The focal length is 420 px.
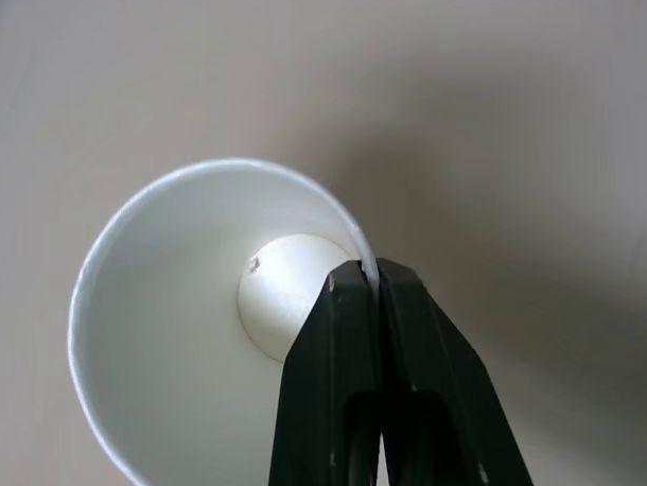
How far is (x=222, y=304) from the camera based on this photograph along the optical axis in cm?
14.4

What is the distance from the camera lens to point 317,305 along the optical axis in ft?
0.242

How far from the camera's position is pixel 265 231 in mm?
137

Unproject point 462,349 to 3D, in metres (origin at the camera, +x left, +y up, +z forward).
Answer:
(-0.022, -0.017, 0.066)

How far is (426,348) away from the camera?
6.5cm

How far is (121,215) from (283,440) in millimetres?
55

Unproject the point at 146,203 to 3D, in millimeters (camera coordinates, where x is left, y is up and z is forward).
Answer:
(37, 8, 86)

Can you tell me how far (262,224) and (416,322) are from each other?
0.236ft

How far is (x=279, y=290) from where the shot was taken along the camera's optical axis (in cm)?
14.9

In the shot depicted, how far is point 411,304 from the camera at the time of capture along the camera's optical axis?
7.2cm

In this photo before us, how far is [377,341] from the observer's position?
68 millimetres

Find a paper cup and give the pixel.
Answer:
[192,326]

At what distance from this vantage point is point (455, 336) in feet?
0.222
